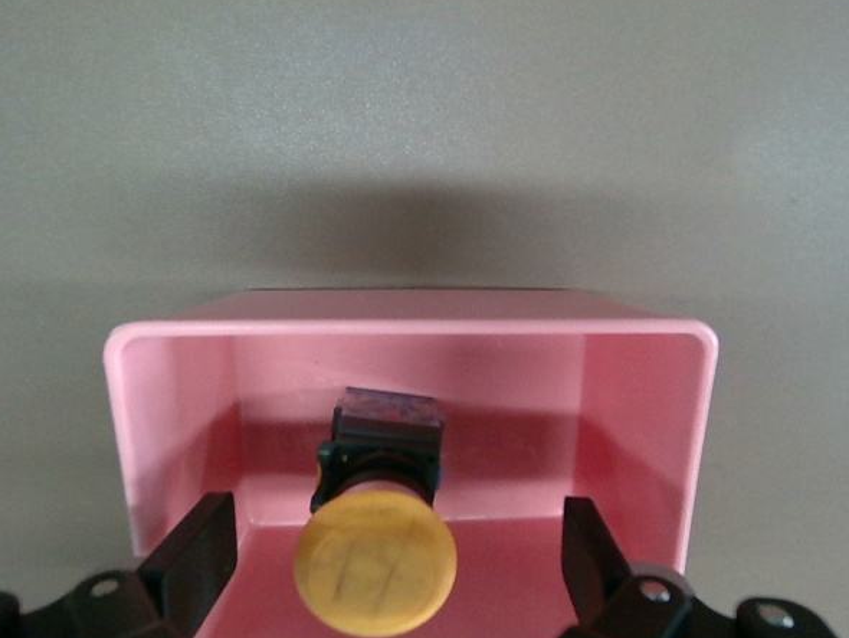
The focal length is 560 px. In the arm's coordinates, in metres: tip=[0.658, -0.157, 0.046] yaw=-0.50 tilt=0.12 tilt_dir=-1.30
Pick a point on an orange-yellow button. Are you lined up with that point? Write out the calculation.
Orange-yellow button: at (374, 568)
Going straight down, the gripper lands at: (404, 510)
Offset right in the image: about -0.008 m
Offset up in the image: about 0.006 m (measured in the arm's xy plane; from this camera angle, the point appears below the landing spot)
Image right, in the arm's axes = (cos(yaw), sin(yaw)) = (cos(-0.50), sin(-0.50)) = (0.878, -0.479)
Image up, in the arm's axes = (-sin(yaw), cos(yaw)) = (0.479, 0.878)
Move = offset right * image right + offset up * image up = -0.008 * (0.878, -0.479) + 0.006 * (0.479, 0.878) = (-0.004, 0.009) m
New position = tip + move = (0.658, -0.157) + (-0.004, 0.009) = (0.654, -0.148) m
Distance to move = sqrt((-0.004)^2 + 0.009^2) = 0.010 m
Lined up (within 0.02 m)? 0.010 < 0.02, so yes
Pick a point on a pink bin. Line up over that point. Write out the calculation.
Pink bin: at (410, 329)
Going straight down, the gripper lands at: (404, 510)
Offset right in the image: about 0.003 m
Offset up in the image: about 0.060 m
Image right, in the arm's axes = (cos(yaw), sin(yaw)) = (cos(-0.50), sin(-0.50)) = (0.878, -0.479)
Image up, in the arm's axes = (-sin(yaw), cos(yaw)) = (0.479, 0.878)
Move = offset right * image right + offset up * image up = 0.003 * (0.878, -0.479) + 0.060 * (0.479, 0.878) = (0.031, 0.051) m
New position = tip + move = (0.658, -0.157) + (0.031, 0.051) = (0.689, -0.106) m
Distance to move = sqrt(0.031^2 + 0.051^2) = 0.060 m
Already lined up (within 0.02 m)? 0.060 >= 0.02, so no
